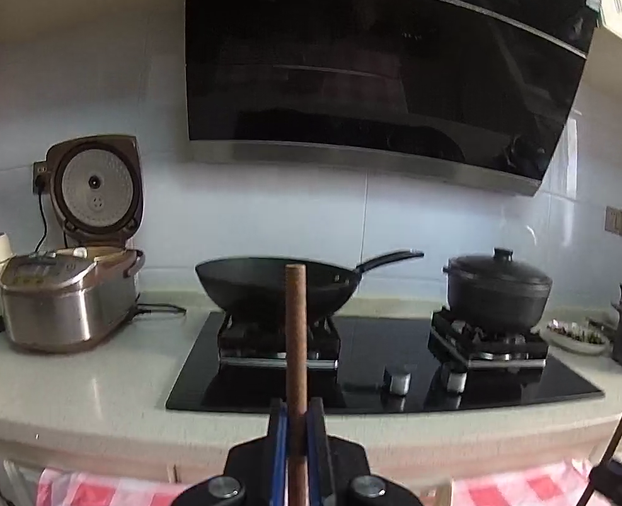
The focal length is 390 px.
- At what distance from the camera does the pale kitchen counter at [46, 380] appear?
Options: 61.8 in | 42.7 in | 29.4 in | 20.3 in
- 20.3 in
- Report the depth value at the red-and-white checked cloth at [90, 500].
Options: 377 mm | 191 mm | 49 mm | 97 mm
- 377 mm
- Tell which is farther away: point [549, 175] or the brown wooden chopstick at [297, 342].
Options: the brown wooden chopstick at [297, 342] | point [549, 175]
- point [549, 175]
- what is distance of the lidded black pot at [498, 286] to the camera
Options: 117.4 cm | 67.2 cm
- 67.2 cm
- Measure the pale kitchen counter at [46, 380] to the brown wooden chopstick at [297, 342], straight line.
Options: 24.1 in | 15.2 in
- 24.1 in
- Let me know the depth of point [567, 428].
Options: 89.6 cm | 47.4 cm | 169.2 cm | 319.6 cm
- 47.4 cm
